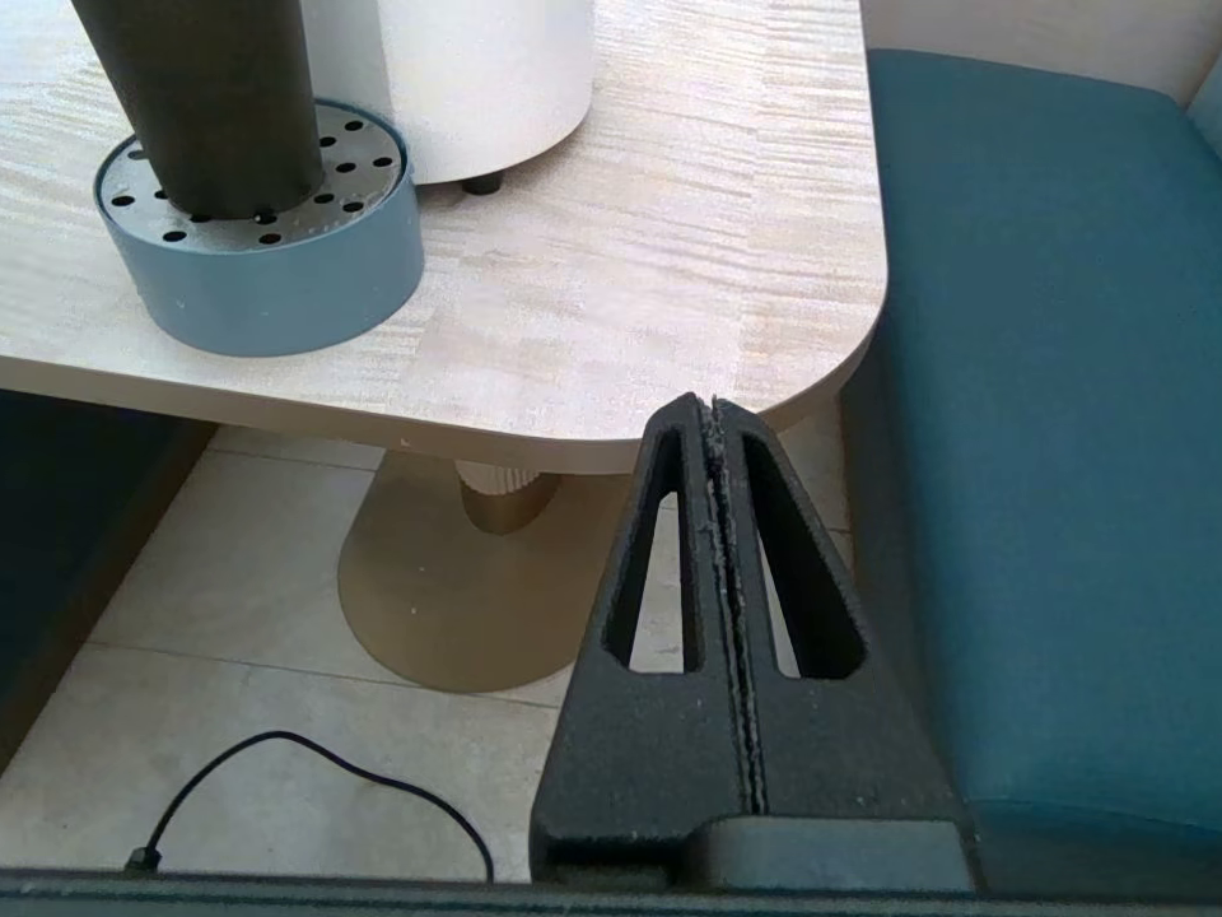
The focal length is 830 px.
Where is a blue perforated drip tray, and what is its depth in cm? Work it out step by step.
Pixel: (284, 287)
Edges: (125, 264), (417, 203)
Span in the image = √((417 − 125)² + (264 − 203)²) = 298 px
Actual span ≈ 11.1 cm
Distance = focal length × actual span ÷ span in the image = 830 × 11.1 ÷ 298 = 30.9 cm
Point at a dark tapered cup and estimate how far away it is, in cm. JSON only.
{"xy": [199, 102], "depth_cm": 27.8}
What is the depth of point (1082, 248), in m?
0.924
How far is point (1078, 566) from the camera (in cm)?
64.9
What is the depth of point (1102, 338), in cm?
82.7
